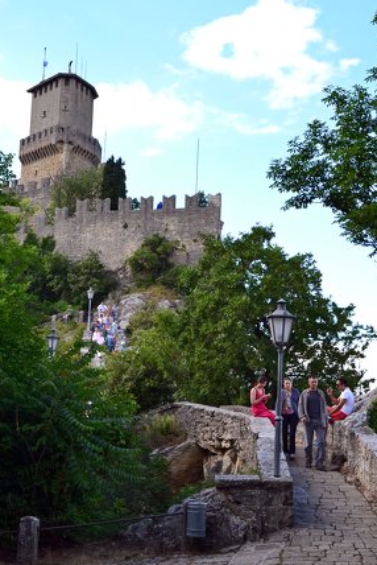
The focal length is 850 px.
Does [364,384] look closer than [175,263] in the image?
Yes

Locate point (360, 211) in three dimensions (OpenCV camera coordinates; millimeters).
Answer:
(3440, -1414, 16960)

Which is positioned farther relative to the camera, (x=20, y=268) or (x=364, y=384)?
(x=364, y=384)

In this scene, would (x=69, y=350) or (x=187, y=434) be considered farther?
(x=187, y=434)

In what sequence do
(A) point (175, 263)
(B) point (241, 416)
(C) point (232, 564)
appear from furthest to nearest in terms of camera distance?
(A) point (175, 263), (B) point (241, 416), (C) point (232, 564)

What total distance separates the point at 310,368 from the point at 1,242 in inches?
473

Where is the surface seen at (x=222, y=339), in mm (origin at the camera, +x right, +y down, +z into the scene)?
(1067, 1805, 27240)

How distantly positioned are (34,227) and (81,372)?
55453mm

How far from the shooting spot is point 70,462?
12179 millimetres

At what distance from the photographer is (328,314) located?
27561 mm

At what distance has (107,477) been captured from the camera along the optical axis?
13954mm

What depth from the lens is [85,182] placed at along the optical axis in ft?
238

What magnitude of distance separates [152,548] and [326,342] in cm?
1663

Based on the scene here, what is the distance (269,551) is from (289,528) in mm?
1239

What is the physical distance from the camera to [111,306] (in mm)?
56674

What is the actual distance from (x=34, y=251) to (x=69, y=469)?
7.46m

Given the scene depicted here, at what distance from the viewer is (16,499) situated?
39.6 feet

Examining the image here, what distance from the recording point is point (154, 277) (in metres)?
59.0

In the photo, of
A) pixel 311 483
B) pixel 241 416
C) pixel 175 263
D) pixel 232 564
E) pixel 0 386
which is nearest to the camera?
pixel 232 564

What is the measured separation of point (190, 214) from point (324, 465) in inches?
1820

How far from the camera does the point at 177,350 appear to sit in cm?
2909

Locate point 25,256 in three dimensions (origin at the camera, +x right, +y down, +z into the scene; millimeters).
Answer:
(-3366, -538, 17599)

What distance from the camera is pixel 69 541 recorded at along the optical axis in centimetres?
1214
